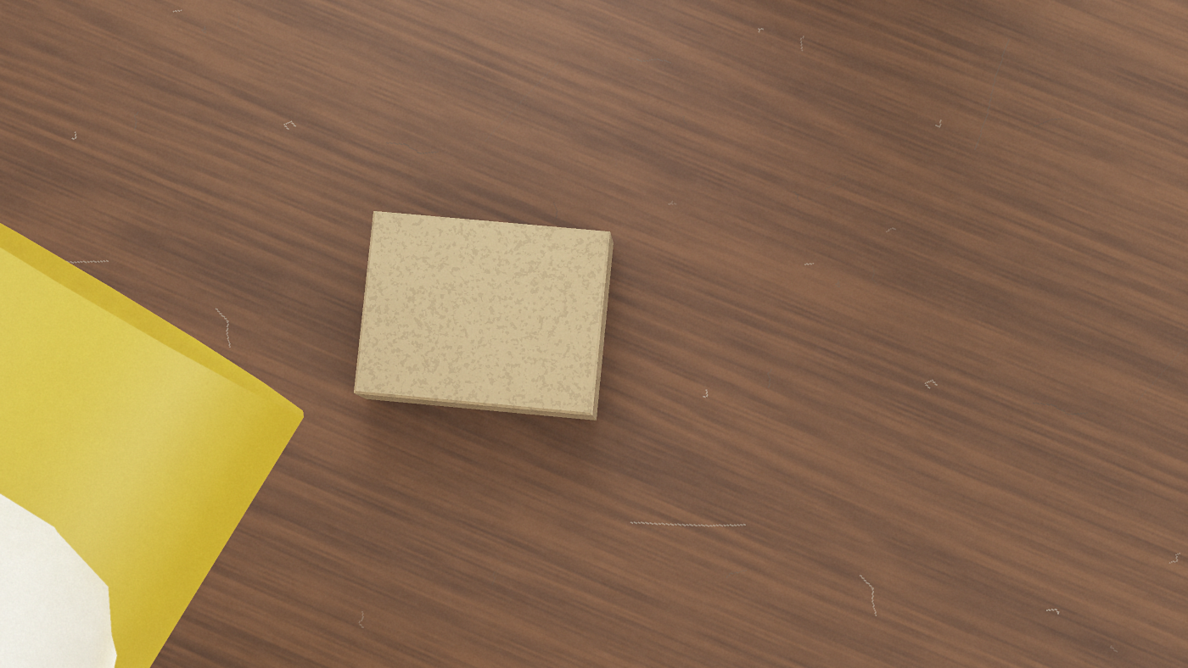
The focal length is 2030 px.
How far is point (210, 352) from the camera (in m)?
0.453
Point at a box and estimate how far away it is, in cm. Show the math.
Position in the image: (484, 315)
Endpoints: (363, 303), (605, 326)
Apparent size = √((605 - 363)² + (326 - 303)²) = 243 px
Actual size ≈ 7.8 cm
Depth = focal length × actual size / apparent size = 2030 × 7.8 / 243 = 65.2 cm
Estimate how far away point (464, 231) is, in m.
0.649
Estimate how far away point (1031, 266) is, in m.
0.665
